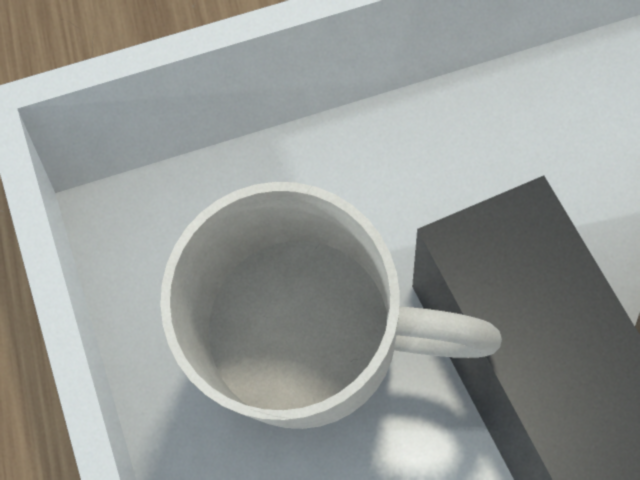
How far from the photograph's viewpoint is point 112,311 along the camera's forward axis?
0.560 meters

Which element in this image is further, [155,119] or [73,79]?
[155,119]

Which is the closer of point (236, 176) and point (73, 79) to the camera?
point (73, 79)

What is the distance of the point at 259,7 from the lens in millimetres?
628

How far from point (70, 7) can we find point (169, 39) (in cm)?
11.9

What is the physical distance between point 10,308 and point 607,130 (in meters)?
0.272

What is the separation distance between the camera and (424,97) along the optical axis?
0.601m

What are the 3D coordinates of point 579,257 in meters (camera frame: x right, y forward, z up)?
(0.098, 0.504, -0.007)

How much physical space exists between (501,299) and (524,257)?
0.065 feet

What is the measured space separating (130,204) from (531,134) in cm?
18.0

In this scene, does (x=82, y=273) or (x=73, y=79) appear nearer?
(x=73, y=79)

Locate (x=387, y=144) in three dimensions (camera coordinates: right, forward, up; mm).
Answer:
(30, 591, 42)

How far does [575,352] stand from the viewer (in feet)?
1.599

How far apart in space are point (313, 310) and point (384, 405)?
51mm

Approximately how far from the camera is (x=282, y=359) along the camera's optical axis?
520mm

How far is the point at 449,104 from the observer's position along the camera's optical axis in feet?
1.966

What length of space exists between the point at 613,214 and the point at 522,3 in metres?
0.099

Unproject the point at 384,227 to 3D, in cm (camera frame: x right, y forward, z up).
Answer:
(2.8, 57.4, 0.5)

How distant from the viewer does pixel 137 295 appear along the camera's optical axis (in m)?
0.563

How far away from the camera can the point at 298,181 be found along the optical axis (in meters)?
0.585

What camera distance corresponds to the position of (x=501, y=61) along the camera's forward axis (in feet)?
1.996
